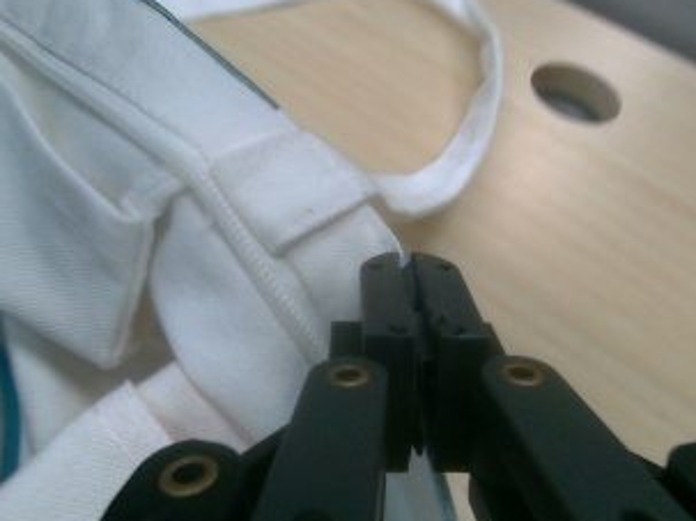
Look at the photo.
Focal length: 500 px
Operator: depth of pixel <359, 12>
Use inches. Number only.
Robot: 11.1
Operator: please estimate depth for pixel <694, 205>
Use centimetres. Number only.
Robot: 24.1
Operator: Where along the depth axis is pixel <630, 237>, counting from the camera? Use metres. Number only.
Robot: 0.223
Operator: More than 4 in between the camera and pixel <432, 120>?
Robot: yes
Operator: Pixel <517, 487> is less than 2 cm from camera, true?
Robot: no
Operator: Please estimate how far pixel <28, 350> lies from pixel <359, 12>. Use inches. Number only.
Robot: 9.4
